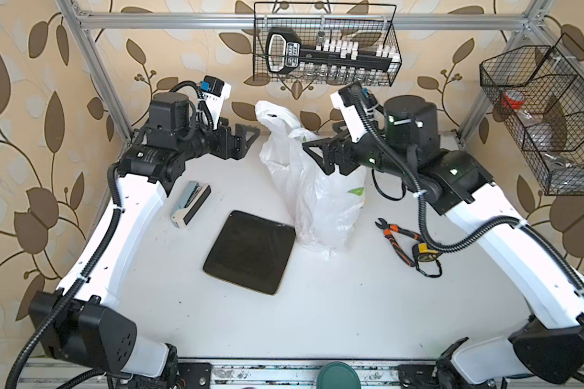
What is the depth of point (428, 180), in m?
0.478
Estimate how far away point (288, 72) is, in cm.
91.2
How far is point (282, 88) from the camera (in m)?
1.125
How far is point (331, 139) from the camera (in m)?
0.577
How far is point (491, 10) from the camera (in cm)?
92.8
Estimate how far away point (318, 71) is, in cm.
89.7
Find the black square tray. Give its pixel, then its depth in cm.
(254, 251), 93.2 cm
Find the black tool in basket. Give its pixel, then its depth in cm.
(284, 53), 86.3 cm
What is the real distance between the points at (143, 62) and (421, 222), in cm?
91.8
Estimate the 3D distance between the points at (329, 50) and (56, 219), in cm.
79.9
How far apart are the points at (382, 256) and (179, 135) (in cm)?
62.9
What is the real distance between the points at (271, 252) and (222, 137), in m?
0.412
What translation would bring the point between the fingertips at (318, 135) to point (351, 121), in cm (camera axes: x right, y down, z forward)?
4.8, -1.8, -6.5
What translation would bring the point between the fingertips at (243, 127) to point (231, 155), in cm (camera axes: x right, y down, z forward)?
-1.6, 6.2, -6.9
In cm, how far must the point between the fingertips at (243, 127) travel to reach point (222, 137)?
10.7
